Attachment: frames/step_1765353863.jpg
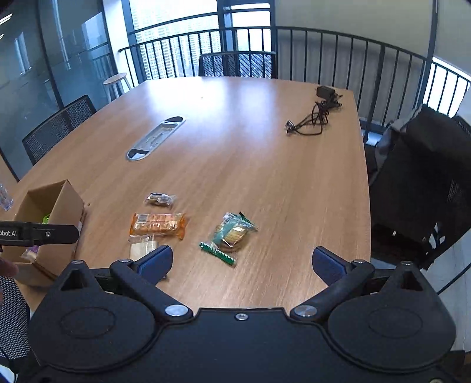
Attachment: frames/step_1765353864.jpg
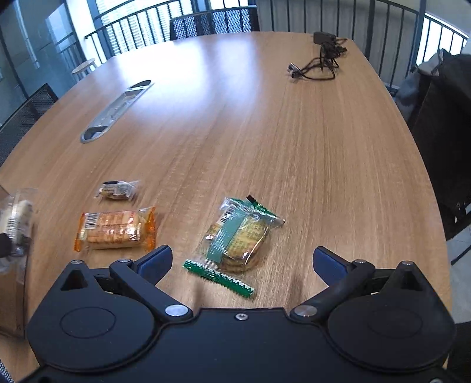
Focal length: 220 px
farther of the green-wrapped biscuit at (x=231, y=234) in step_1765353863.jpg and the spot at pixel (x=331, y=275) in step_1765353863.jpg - The green-wrapped biscuit at (x=231, y=234) in step_1765353863.jpg.
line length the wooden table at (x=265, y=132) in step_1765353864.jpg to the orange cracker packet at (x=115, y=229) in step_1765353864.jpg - 225 millimetres.
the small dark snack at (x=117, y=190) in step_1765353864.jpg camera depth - 239 millimetres.
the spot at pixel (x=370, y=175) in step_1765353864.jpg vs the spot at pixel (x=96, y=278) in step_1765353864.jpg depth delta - 160 millimetres.
